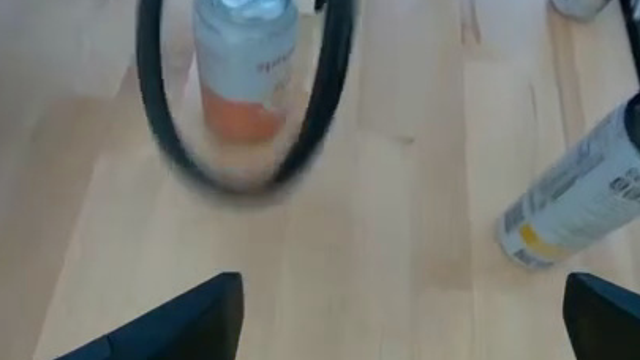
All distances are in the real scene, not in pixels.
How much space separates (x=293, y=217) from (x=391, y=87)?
152 millimetres

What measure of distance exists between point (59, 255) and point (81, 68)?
0.154 m

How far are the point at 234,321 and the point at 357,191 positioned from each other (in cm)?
30.0

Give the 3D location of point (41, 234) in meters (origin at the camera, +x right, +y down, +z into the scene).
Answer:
(-0.185, 0.037, 0.351)

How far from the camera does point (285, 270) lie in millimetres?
361

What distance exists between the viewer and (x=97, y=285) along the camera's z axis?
1.117 feet

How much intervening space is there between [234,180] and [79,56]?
163 mm

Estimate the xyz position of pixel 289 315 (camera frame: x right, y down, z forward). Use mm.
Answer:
(-20, 92, 347)

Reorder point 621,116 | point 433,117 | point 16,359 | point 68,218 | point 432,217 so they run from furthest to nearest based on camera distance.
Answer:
point 433,117 > point 432,217 > point 68,218 > point 16,359 > point 621,116

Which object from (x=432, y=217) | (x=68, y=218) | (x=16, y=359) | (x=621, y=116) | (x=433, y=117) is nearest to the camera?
(x=621, y=116)

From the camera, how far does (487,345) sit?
0.354 m

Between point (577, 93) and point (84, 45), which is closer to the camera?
point (84, 45)

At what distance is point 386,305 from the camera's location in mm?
358

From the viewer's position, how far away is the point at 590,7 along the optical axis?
1.661 ft

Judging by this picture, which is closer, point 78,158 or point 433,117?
point 78,158

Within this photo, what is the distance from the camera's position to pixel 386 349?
1.128 feet

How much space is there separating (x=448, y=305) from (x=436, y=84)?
0.661 ft

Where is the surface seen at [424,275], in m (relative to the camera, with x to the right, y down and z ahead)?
(0.078, 0.071, 0.373)

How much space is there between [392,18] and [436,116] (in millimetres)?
112

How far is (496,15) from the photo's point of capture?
0.511 metres

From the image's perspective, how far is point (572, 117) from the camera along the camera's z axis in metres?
0.464

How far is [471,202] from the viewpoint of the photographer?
407 mm

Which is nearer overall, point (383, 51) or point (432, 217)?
point (432, 217)
